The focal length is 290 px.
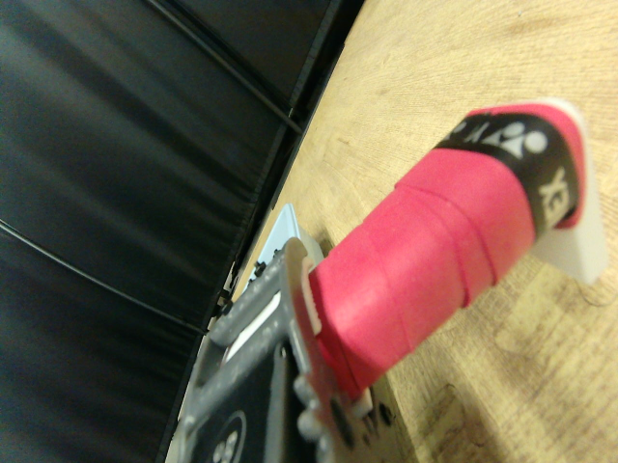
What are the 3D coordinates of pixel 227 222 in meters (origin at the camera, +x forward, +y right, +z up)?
(0.698, -0.160, -0.037)

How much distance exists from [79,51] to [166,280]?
525 mm

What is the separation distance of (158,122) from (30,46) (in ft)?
0.841

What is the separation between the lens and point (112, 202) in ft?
2.125

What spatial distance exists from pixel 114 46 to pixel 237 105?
235mm

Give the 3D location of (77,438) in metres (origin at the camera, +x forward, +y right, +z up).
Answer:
(0.612, -0.477, -0.515)

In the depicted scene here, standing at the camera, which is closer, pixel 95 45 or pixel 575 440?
pixel 575 440

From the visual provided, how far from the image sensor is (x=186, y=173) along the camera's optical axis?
633mm

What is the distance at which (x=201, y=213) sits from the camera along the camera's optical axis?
68.2 cm

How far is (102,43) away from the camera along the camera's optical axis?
0.511m

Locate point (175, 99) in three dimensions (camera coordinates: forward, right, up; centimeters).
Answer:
(55.8, -22.9, 20.9)

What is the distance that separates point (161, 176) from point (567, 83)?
0.661 metres

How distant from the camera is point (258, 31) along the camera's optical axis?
0.499 m

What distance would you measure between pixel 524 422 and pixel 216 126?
0.598 meters

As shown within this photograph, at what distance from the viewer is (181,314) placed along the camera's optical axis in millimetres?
767

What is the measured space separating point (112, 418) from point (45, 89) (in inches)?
28.96

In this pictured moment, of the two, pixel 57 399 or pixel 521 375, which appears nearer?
pixel 521 375

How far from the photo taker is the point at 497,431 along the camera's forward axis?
93 millimetres

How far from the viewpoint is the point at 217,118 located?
0.580 metres

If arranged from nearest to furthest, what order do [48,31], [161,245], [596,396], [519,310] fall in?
1. [596,396]
2. [519,310]
3. [48,31]
4. [161,245]

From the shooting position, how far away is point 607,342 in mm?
71

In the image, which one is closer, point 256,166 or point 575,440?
point 575,440

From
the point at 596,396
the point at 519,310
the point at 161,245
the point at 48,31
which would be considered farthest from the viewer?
the point at 161,245
